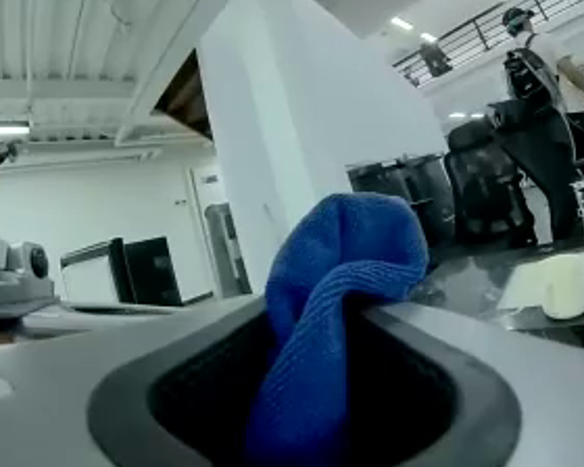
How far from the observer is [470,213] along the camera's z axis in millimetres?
1751

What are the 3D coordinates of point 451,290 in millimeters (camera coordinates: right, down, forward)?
(422, 171, 811)

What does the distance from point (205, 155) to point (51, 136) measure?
6.682 ft

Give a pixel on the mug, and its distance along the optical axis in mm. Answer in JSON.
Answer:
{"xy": [564, 288], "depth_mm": 439}

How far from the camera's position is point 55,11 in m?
1.502

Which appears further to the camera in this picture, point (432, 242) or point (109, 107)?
point (109, 107)

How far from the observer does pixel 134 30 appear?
6.531 ft

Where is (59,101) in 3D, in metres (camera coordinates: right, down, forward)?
(-2.183, -1.075, 2.381)

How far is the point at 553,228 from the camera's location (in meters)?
1.161

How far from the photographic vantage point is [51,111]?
2796mm

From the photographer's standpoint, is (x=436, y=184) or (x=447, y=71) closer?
(x=436, y=184)

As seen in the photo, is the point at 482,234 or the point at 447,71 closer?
the point at 482,234

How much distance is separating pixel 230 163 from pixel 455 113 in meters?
5.408

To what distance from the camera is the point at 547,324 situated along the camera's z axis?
0.473 metres

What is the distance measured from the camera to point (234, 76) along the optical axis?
6.261 ft

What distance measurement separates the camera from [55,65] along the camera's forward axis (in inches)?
82.22

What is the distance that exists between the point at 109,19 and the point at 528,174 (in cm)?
281.0

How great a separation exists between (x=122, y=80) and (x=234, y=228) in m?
1.970

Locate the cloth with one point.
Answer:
[313, 363]
